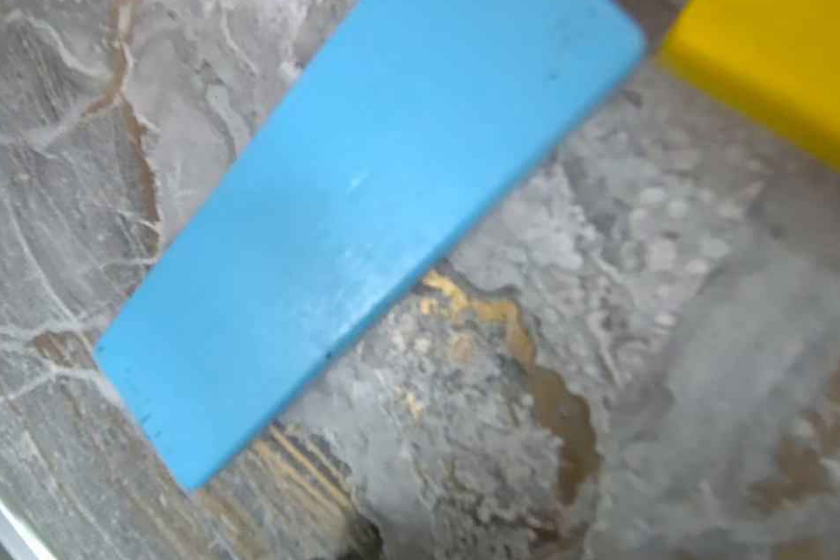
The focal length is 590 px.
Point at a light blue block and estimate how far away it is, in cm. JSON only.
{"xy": [371, 174], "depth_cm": 7.5}
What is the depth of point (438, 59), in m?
0.07
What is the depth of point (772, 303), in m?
0.07
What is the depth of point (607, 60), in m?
0.06
